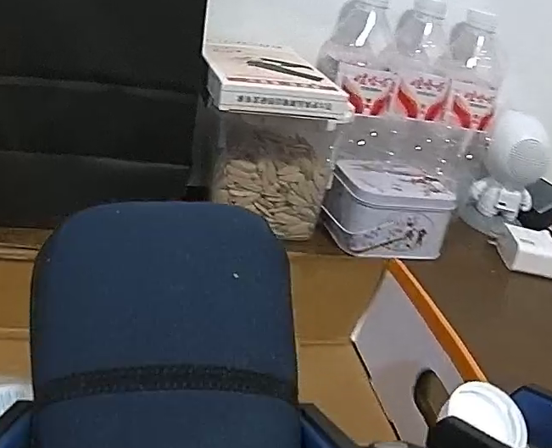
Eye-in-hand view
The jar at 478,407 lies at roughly 0.18 metres from the camera.
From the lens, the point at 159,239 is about 0.15 metres away.
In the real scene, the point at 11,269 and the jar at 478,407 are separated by 0.27 metres, point to point.
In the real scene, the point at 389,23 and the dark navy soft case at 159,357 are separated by 0.55 metres, point to point.
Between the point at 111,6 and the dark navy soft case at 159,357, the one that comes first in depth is the dark navy soft case at 159,357.
